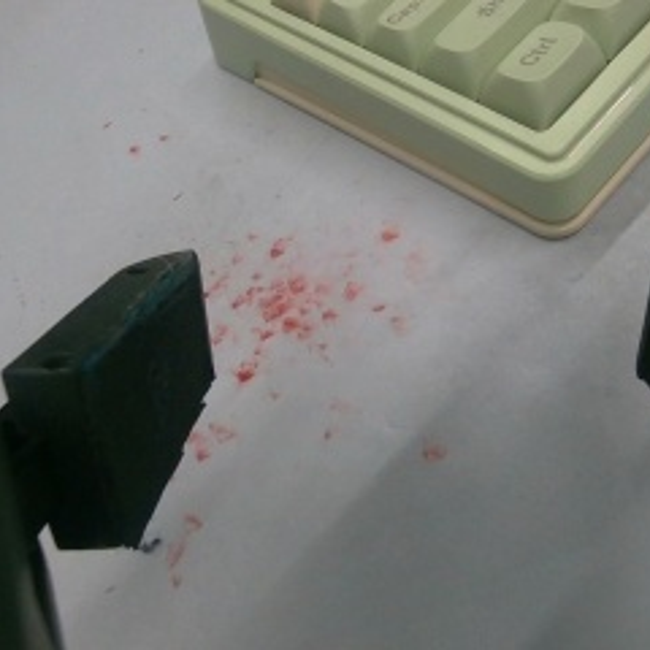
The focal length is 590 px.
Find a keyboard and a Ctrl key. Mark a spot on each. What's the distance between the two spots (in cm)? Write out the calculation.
Keyboard: at (521, 96), depth ≈ 12.3 cm
Ctrl key: at (556, 60), depth ≈ 12.1 cm
Offset across the image ≈ 1.0 cm
Depth offset = 12.3 − 12.1 = 0.2 cm
Total distance = √(offset across the image² + depth offset²) = √(1.0² + 0.2²) = 1.0 cm
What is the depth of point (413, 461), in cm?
12.2
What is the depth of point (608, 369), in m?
0.118
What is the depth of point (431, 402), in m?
0.127
